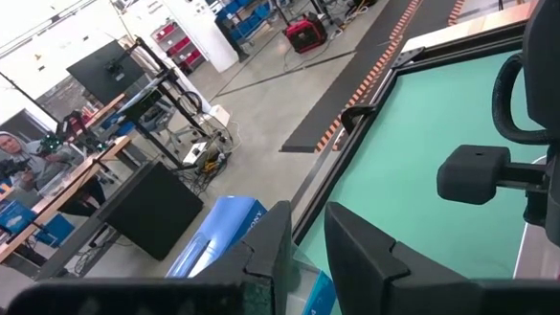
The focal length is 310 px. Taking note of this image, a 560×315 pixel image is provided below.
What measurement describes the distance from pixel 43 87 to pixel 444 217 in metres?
4.618

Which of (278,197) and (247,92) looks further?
(247,92)

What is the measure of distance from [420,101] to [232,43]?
5.004 metres

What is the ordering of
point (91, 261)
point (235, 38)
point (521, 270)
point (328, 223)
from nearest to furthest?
point (328, 223), point (521, 270), point (91, 261), point (235, 38)

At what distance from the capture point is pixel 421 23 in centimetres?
255.2

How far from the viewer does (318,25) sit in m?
3.648

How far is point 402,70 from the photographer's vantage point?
2.242 ft

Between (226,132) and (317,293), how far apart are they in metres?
3.128

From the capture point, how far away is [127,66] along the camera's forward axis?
2844mm

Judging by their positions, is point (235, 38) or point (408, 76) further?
point (235, 38)

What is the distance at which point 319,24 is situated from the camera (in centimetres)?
364.8

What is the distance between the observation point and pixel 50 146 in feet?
8.514

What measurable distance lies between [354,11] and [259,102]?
161.3 cm

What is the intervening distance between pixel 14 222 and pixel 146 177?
0.877 metres

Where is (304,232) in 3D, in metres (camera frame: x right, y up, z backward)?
(0.041, -0.124, -0.513)

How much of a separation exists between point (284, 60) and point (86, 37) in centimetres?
259.9

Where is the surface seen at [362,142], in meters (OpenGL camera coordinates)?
(0.159, 0.030, -0.600)

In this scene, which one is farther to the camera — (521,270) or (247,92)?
(247,92)

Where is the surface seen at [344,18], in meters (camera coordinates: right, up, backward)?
(0.782, 1.690, -3.770)

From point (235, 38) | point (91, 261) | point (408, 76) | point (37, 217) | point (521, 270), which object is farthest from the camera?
point (235, 38)

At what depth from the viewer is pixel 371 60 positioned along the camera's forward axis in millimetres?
2621

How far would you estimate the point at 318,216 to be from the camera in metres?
0.524

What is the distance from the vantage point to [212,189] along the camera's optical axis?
2.788 metres
